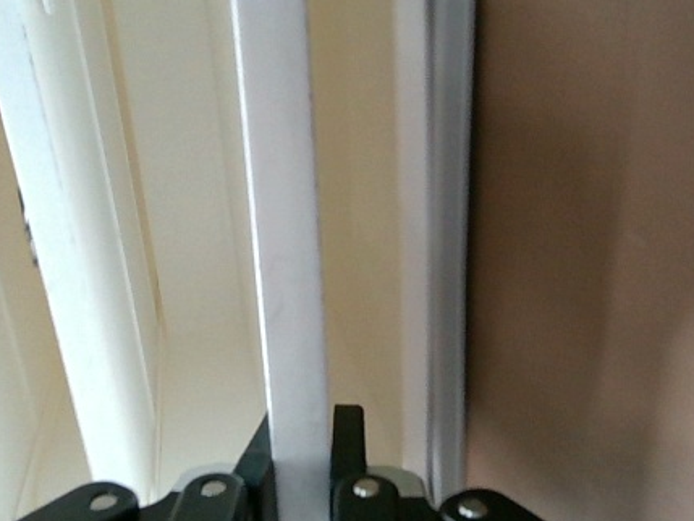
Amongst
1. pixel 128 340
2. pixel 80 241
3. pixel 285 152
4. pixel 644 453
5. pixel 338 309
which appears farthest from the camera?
pixel 338 309

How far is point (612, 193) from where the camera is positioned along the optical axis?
17.1cm

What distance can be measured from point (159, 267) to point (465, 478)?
279 millimetres

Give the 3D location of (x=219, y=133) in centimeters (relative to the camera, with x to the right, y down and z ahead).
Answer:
(-9.2, -9.2, 45.0)

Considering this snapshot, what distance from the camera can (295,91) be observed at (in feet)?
0.369

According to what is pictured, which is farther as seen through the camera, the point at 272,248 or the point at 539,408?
the point at 539,408

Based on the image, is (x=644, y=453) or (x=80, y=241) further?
(x=80, y=241)

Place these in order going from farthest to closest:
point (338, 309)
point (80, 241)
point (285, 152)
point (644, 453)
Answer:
point (338, 309), point (80, 241), point (644, 453), point (285, 152)

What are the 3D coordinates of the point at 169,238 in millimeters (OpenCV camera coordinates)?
(-132, -17, 467)

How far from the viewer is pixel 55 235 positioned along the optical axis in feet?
0.675

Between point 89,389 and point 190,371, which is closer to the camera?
point 89,389

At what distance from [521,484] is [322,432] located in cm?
14.7

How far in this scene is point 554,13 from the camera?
0.603ft

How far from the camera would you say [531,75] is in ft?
0.663

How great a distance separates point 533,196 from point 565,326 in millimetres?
44

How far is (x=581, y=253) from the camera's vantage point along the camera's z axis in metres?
0.189

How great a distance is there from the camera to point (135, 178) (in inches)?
17.31

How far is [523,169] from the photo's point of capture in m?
0.216

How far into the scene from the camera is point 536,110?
0.663ft

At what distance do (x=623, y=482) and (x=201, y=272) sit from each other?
1.163ft

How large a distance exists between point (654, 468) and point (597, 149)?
88mm

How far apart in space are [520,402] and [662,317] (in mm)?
95

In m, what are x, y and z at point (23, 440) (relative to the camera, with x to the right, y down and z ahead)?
(-0.164, 0.091, 0.323)
